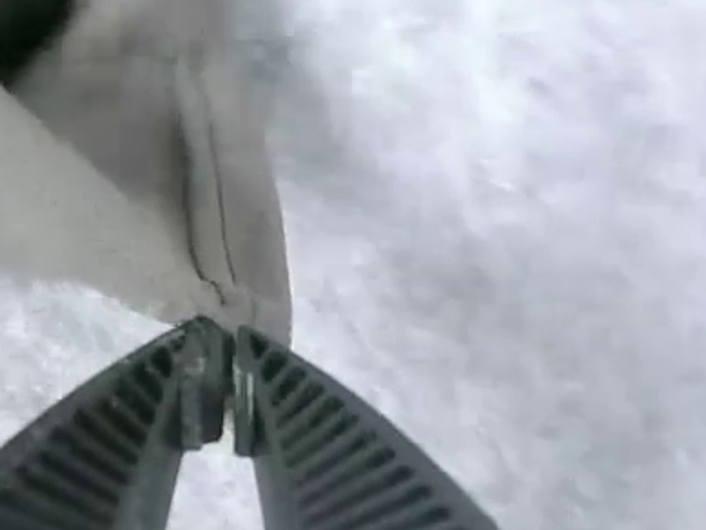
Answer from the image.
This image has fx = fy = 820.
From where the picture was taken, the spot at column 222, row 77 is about 0.208 metres away.
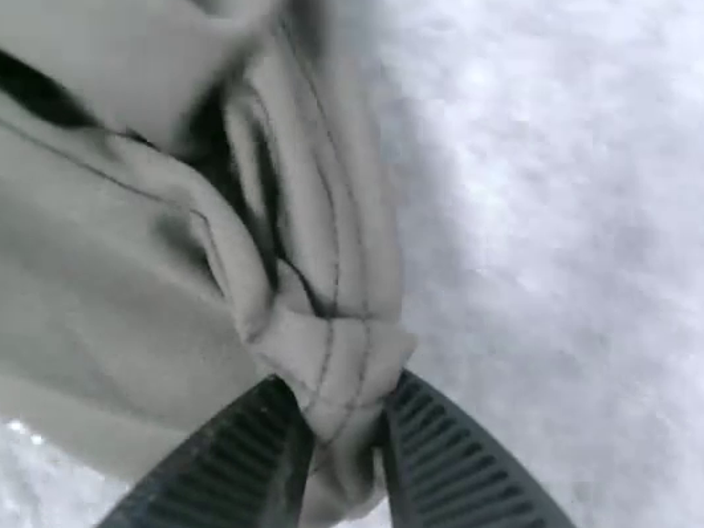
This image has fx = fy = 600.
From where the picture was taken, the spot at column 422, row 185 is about 0.167 metres away.
